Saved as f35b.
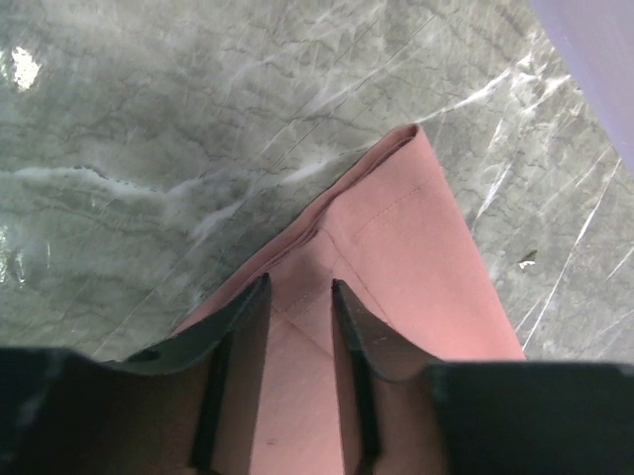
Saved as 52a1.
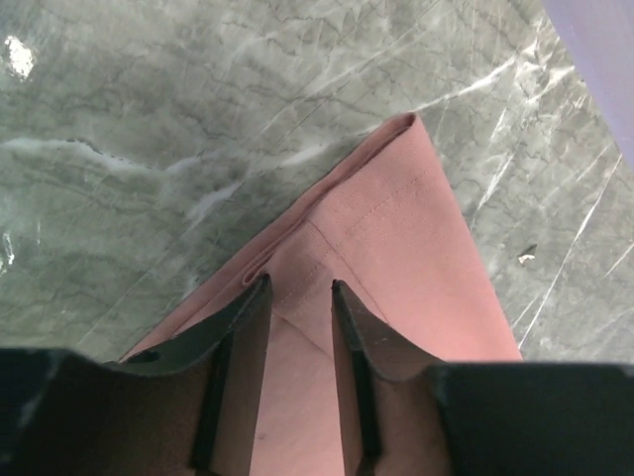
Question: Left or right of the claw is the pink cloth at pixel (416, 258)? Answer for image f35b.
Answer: Right

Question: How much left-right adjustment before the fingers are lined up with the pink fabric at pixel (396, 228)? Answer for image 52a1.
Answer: 0.043 metres right

